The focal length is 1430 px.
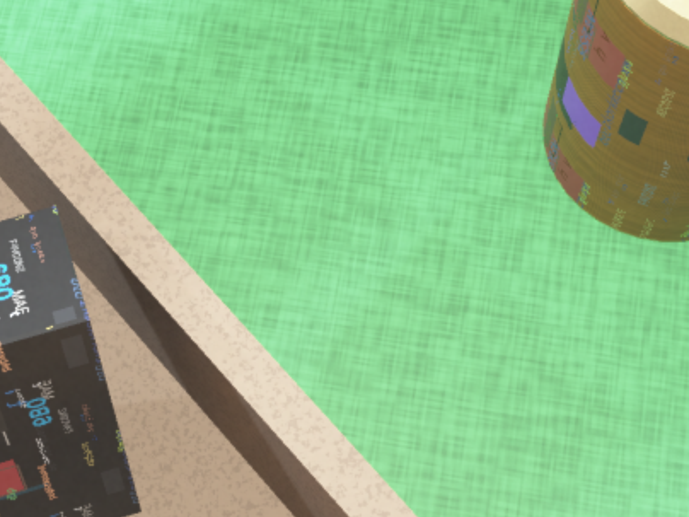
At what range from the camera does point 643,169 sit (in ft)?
1.34

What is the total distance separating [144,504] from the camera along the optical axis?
41.1cm

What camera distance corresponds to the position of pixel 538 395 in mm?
428

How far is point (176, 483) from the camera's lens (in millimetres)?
413

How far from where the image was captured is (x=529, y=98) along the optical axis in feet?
1.54

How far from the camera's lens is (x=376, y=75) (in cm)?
47.3

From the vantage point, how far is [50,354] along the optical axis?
1.100 ft
